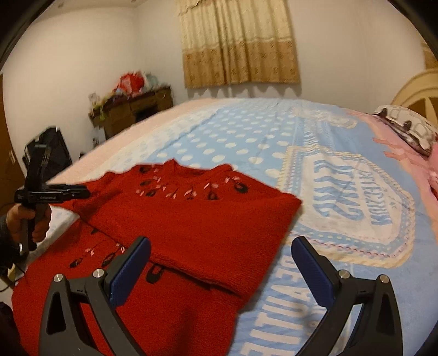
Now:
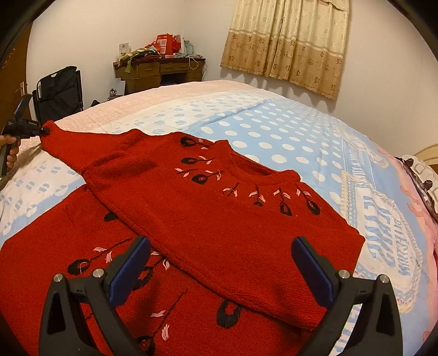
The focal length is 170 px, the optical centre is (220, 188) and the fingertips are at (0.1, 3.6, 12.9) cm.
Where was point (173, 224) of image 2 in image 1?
[128, 227]
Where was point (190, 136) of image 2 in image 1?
[145, 165]
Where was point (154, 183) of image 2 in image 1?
[119, 204]
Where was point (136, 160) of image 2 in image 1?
[109, 192]
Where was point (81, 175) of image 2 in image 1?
[76, 212]
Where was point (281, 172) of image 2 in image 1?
[214, 168]
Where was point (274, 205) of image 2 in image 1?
[203, 195]
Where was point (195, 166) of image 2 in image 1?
[149, 185]
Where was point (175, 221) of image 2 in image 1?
[130, 225]
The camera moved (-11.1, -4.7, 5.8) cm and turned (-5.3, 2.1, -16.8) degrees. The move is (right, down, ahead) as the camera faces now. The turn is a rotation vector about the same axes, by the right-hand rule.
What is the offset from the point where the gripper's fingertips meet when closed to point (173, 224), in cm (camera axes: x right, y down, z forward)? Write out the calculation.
In image 1: (128, 227)
Lens distortion: too large to triangulate
Depth by eye ≈ 17.5 cm
Right of the camera ≈ -5.1 cm
Down from the camera ≈ 3.8 cm
From the fingertips = (right, down, depth) − fingertips = (-5.1, 3.8, 17.5) − (0.1, 3.6, 12.9) = (-5.2, 0.2, 4.6) cm
Between the fingers? no
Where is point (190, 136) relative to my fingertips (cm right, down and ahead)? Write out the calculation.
In image 1: (145, 165)
Lens distortion: too large to triangulate
Depth by eye ≈ 31.3 cm
Right of the camera ≈ -5.8 cm
Down from the camera ≈ -10.0 cm
From the fingertips = (right, down, depth) − fingertips = (-5.8, -10.0, 31.3) − (0.1, 3.6, 12.9) = (-5.9, -13.6, 18.4) cm
Between the fingers? no
